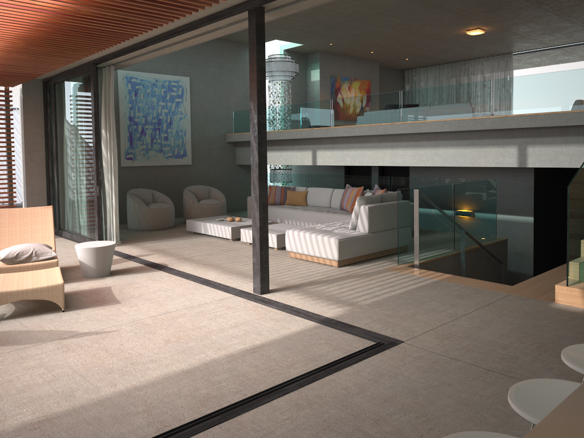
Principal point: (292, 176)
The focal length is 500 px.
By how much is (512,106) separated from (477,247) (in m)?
2.17

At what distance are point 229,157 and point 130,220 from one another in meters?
3.52

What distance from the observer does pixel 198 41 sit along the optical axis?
6642 millimetres

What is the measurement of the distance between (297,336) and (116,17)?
335 cm

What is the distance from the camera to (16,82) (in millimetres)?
8735

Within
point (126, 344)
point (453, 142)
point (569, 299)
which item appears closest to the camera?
point (126, 344)

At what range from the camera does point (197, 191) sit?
1095cm

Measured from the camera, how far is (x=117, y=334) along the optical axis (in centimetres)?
417

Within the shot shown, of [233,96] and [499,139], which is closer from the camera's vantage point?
[499,139]

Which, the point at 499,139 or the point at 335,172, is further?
the point at 335,172

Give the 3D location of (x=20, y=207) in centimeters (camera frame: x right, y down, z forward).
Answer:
(-665, 75, 1233)

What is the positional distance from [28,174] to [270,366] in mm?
7891

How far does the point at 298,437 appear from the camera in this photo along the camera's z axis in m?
2.57

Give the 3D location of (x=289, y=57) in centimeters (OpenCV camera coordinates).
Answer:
(-7, -309, 1310)

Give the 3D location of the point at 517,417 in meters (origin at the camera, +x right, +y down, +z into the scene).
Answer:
(1.23, 1.31, 2.74)

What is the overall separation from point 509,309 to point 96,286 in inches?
172

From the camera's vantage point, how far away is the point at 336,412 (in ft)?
9.25

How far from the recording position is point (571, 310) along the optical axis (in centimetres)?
455

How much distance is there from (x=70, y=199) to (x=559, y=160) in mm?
7912

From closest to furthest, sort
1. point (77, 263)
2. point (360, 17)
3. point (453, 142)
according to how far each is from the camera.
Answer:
1. point (77, 263)
2. point (453, 142)
3. point (360, 17)

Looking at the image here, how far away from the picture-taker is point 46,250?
5.84 metres

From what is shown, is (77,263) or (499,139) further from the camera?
(499,139)

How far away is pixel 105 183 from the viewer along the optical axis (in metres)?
8.48
